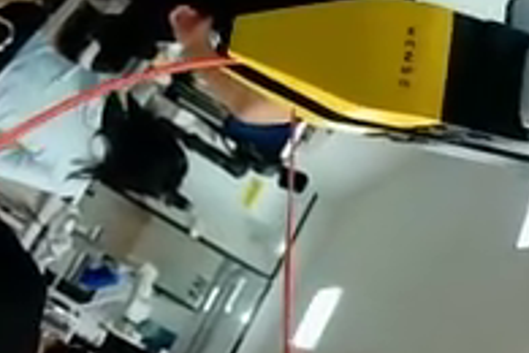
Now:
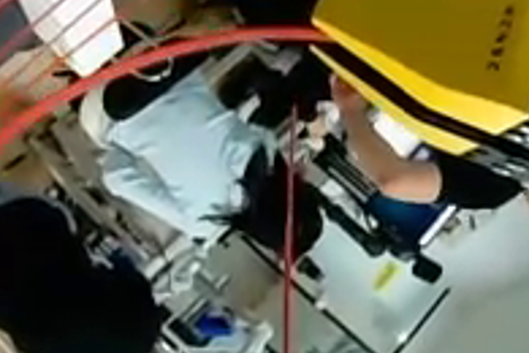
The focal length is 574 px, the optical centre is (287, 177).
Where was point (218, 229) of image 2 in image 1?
[84, 182]
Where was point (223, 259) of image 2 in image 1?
[93, 209]
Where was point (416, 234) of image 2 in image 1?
[276, 149]
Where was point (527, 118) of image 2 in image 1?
[436, 122]
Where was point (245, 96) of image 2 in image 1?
[84, 44]
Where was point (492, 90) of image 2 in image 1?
[404, 104]
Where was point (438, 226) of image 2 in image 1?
[296, 138]
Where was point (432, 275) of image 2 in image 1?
[299, 184]
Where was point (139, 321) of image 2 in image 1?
[32, 296]
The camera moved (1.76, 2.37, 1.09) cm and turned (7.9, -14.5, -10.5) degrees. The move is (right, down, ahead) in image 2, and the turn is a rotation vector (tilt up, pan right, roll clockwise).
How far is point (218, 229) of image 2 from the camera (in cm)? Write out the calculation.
In image 1: (84, 182)
Lens distortion: too large to triangulate
Depth by eye: about 156.5 cm
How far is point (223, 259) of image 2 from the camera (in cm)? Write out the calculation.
In image 1: (93, 209)
Lens distortion: too large to triangulate
Depth by eye: about 513.1 cm
